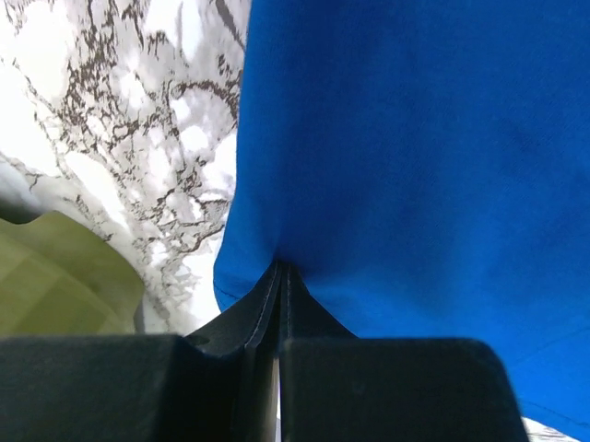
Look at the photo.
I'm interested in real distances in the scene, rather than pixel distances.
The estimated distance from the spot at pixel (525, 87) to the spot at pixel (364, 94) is 3.5 cm.
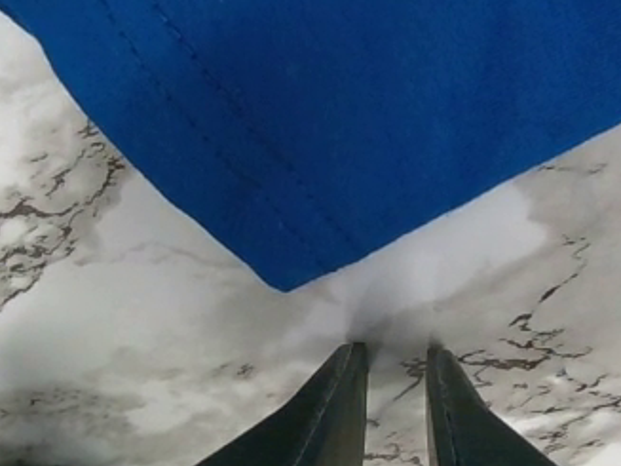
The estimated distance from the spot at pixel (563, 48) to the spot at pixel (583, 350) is 6.3 cm.
